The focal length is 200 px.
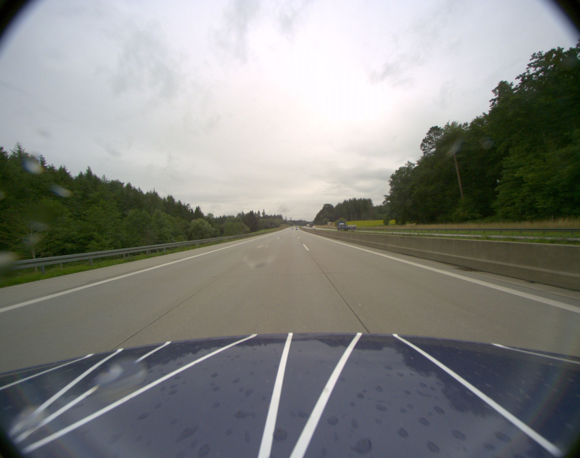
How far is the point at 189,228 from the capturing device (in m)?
73.8

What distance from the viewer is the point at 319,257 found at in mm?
11279

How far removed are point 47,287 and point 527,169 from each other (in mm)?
53224

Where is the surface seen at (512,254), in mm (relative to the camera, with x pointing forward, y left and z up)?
(5696, -6190, -655)

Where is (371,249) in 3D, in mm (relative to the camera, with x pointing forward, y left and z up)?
(14653, -5791, -1284)

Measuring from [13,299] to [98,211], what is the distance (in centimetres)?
4136

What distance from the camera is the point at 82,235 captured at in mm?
32606

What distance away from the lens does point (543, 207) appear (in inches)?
1097

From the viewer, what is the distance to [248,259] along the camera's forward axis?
11.5 metres

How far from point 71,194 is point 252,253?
58941 mm

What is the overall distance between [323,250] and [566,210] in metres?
36.1

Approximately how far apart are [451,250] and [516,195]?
38626 millimetres

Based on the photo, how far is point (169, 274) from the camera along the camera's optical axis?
8.23 m

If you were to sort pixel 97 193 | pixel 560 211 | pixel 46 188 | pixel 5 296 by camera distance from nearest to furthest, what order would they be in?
pixel 5 296 < pixel 560 211 < pixel 46 188 < pixel 97 193

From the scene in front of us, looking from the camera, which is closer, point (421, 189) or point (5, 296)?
point (5, 296)

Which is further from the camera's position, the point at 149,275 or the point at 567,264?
the point at 149,275

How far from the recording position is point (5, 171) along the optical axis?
34573 millimetres

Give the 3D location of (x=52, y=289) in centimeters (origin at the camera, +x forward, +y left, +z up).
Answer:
(661, 775, -188)

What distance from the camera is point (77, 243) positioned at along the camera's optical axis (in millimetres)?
33683

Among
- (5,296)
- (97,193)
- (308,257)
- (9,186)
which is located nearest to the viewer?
(5,296)

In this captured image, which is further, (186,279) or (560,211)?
(560,211)

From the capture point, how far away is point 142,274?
8558 mm

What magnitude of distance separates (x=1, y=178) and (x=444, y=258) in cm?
6168
